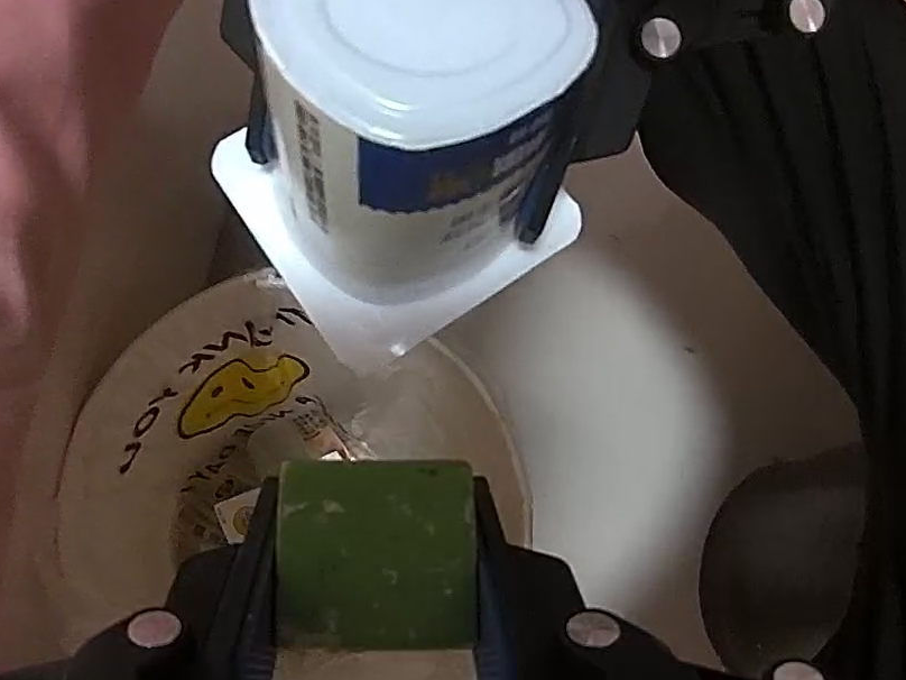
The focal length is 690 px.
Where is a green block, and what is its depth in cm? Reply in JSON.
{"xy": [376, 550], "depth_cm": 9.4}
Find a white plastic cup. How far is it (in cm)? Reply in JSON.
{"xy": [419, 34], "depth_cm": 8.4}
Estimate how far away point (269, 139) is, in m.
0.132
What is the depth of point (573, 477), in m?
0.649
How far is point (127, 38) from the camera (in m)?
0.167
